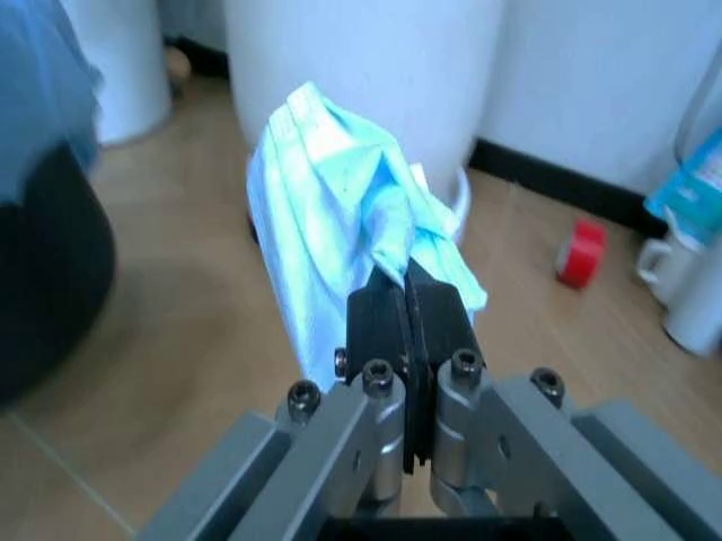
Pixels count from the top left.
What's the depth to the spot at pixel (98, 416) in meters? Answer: About 0.455 m.
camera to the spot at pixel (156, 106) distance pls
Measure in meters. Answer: It's about 0.927 m away.
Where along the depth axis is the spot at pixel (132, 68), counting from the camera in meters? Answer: The camera is 0.842 m from the spot at pixel (132, 68).
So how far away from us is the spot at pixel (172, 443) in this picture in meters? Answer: Estimated at 0.441 m.
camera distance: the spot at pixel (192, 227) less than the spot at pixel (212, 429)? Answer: no
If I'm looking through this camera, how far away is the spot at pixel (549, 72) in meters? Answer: Estimated at 0.779 m.
